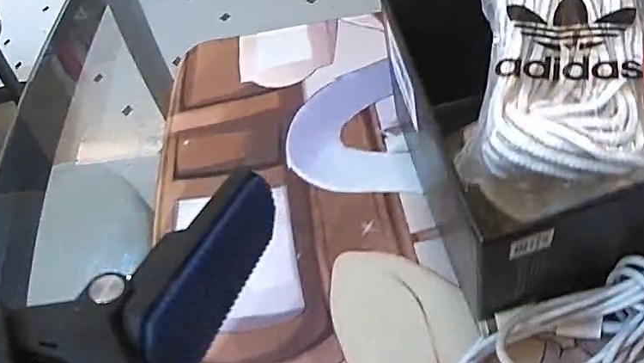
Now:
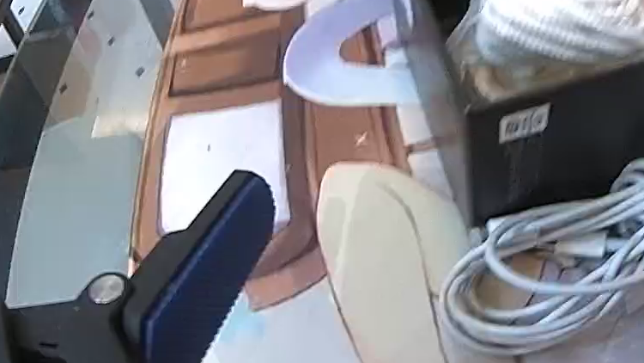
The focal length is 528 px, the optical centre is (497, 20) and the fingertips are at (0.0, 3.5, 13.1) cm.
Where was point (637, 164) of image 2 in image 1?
[631, 260]
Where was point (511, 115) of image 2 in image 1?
[520, 240]
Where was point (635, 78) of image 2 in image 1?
[632, 194]
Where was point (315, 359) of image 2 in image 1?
out of view
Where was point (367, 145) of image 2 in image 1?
[374, 234]
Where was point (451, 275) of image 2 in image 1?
[462, 362]
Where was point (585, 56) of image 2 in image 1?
[586, 177]
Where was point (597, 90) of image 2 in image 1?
[596, 208]
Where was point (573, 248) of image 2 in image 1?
[573, 331]
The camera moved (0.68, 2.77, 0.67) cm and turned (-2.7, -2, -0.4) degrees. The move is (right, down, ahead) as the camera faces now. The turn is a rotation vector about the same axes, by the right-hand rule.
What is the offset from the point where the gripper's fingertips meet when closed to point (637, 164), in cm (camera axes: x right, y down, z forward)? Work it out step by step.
Same point in image 1: (631, 260)
Lens distortion: too large to triangulate
Depth by eye ≈ 15.5 cm
Right of the camera ≈ 4.3 cm
Down from the camera ≈ 4.4 cm
From the fingertips = (right, down, depth) - fingertips = (4.3, 4.4, 15.5) - (0.0, 3.5, 13.1) = (4.3, 0.9, 2.4) cm
Between the fingers? no
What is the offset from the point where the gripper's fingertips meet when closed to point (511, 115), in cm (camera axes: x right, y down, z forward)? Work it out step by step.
Same point in image 1: (520, 240)
Lens distortion: too large to triangulate
Depth by eye ≈ 12.6 cm
Right of the camera = (x - centre x) · depth / focal length = (511 - 497) · 12.6 / 528 = 0.3 cm
Down from the camera = (y - centre y) · depth / focal length = (115 - 20) · 12.6 / 528 = 2.3 cm
From the fingertips = (right, down, depth) - fingertips = (0.3, 2.3, 12.6) - (0.0, 3.5, 13.1) = (0.3, -1.2, -0.5) cm
Between the fingers? maybe
